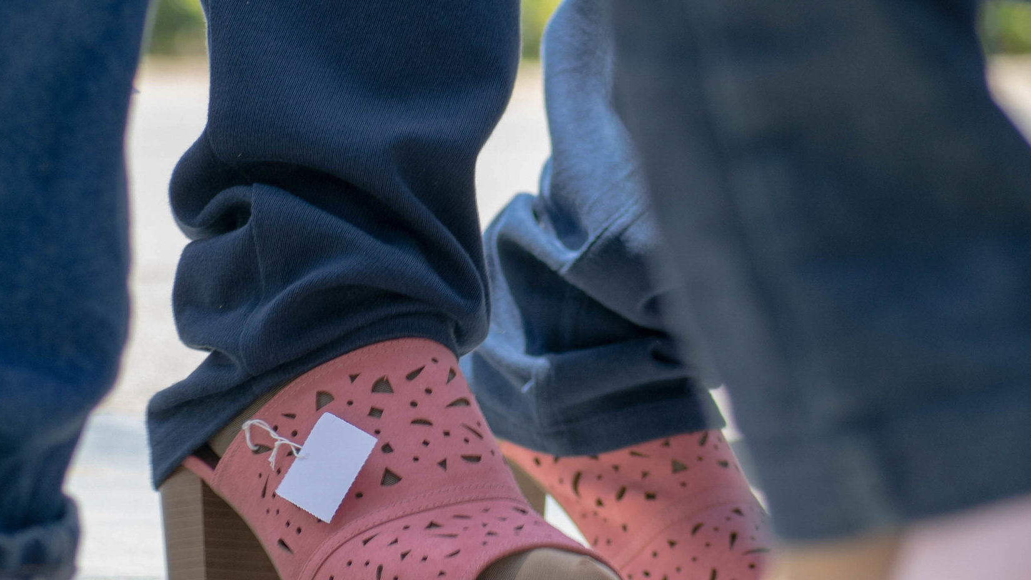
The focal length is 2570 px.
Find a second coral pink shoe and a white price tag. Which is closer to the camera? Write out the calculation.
Second coral pink shoe: at (662, 522), depth ~ 130.2 cm
White price tag: at (325, 466), depth ~ 105.7 cm
Depths: 105.7 < 130.2
Closer: white price tag
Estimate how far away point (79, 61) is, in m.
0.78
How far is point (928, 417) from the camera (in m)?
0.60
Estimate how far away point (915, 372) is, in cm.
60.5
